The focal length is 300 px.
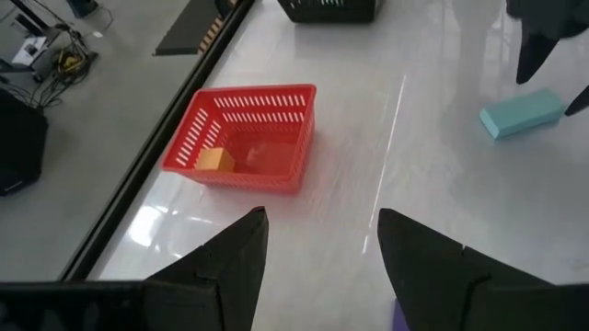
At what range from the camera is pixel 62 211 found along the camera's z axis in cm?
172.0

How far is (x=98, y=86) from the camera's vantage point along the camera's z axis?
2.28 m

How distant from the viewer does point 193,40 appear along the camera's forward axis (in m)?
2.16

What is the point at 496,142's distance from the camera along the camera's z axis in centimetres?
27.9

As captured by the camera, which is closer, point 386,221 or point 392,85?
point 386,221

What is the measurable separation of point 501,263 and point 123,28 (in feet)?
10.77

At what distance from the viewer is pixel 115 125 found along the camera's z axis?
6.493 feet

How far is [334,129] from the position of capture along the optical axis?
34.2 centimetres

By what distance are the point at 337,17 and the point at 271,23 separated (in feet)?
0.39

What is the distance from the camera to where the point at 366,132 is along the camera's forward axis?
12.85 inches

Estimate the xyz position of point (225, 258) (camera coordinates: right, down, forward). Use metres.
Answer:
(-0.016, 0.020, 0.067)

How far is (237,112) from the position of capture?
0.36 metres

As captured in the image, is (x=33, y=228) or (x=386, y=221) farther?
(x=33, y=228)

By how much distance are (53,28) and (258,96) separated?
3.41m

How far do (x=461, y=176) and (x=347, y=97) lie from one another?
15.6cm

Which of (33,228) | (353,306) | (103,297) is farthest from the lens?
(33,228)

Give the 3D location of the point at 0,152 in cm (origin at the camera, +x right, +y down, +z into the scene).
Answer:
(-179.2, -9.6, 178.4)

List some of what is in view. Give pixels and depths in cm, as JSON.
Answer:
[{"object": "red basket", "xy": [276, 97], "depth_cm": 32.7}, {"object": "orange block", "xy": [214, 160], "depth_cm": 32.6}]
